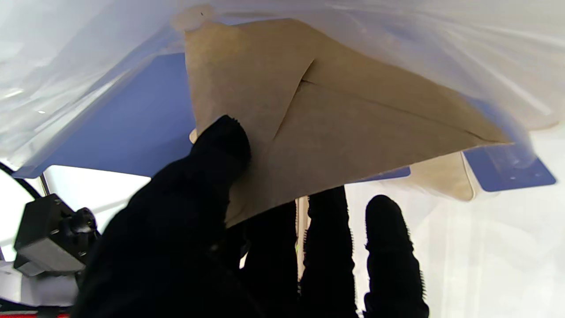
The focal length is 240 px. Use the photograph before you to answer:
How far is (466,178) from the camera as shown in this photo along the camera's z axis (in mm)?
325

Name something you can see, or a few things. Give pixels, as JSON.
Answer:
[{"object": "brown envelope", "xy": [343, 129]}]

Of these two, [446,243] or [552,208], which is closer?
[552,208]

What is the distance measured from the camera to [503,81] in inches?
10.92

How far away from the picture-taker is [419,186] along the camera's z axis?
1.237 feet

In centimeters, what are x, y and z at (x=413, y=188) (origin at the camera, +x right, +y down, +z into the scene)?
(22.5, 3.9, 38.5)

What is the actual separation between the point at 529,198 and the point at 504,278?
4.40 inches

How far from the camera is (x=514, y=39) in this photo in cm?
26.2

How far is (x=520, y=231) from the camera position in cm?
29.1

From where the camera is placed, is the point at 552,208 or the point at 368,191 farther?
the point at 368,191

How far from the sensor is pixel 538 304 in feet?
0.945

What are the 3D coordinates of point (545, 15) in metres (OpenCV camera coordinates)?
(0.290, -0.158, 0.248)

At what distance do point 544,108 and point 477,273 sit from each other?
226 mm

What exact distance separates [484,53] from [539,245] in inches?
9.28

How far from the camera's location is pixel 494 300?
32.1cm

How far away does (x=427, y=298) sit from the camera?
15.29 inches

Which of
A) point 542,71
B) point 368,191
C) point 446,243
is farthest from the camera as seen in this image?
point 368,191

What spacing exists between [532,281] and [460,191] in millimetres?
129
